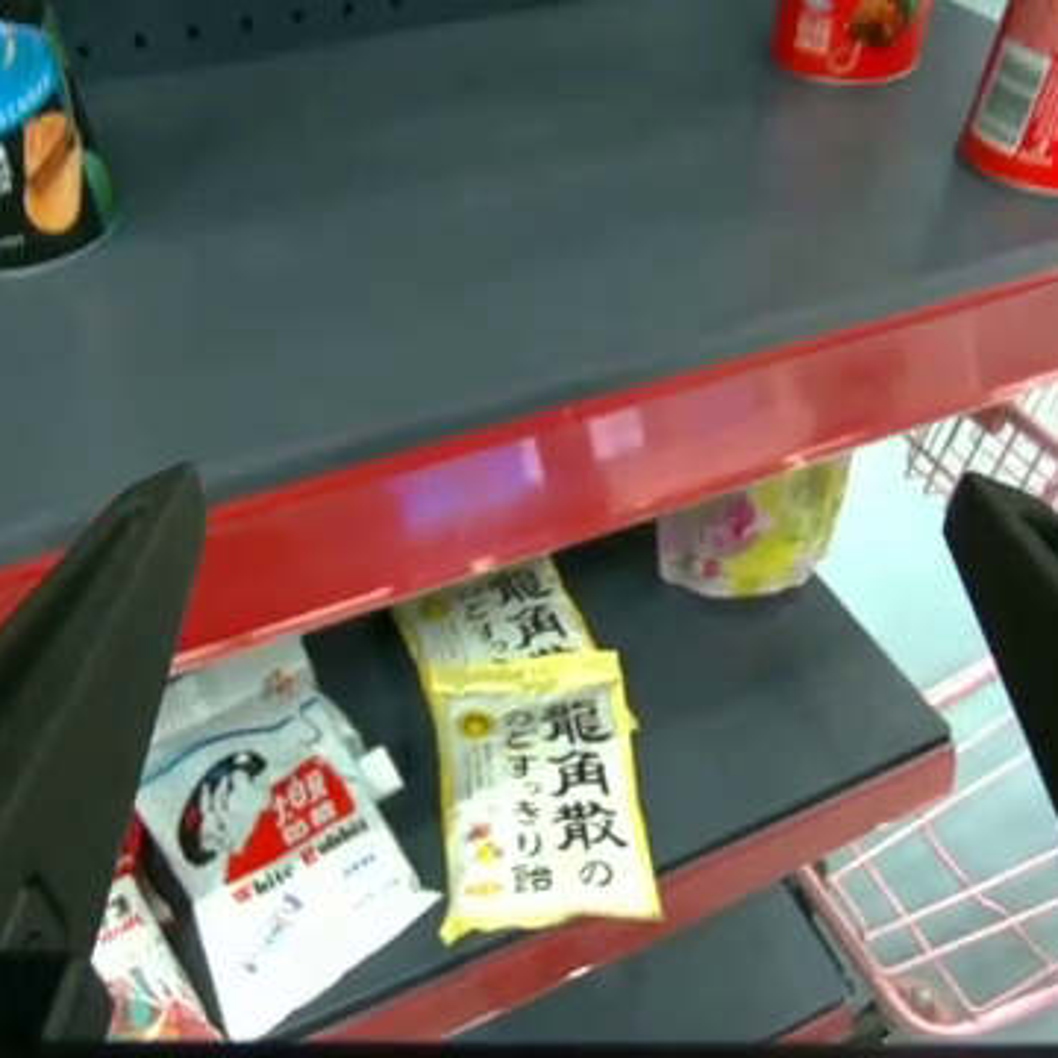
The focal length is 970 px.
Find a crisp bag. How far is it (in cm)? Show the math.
Location: (542, 794)
Edges: (521, 661), (551, 924)
Span in pixels = √((551 − 521)² + (924 − 661)²) = 265 px
Physical span ≈ 18.3 cm
Distance = focal length × physical span ÷ span in pixels = 970 × 18.3 ÷ 265 = 67.0 cm
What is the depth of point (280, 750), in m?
0.613
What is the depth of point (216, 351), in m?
0.292
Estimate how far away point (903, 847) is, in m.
1.133
